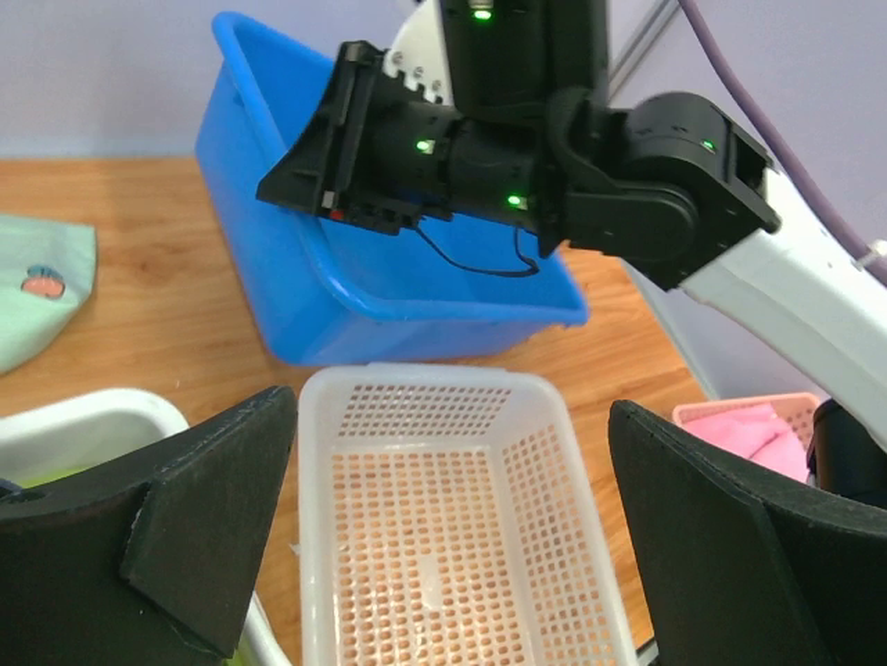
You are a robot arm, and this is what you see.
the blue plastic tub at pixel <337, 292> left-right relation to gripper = left
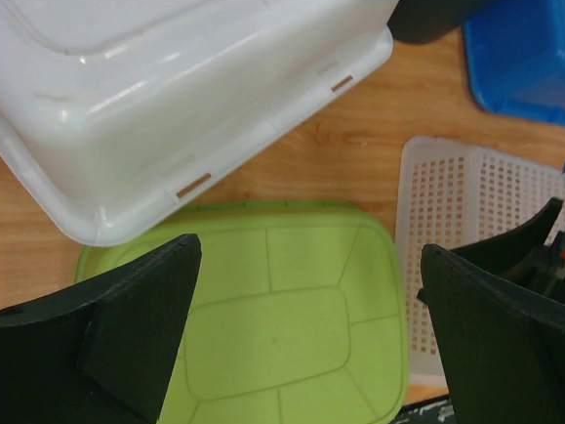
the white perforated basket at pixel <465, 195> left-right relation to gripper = right
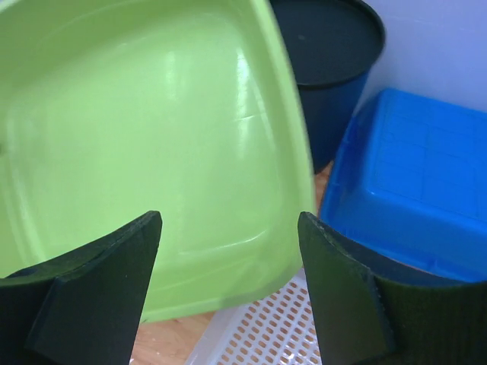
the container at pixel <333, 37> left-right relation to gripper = right
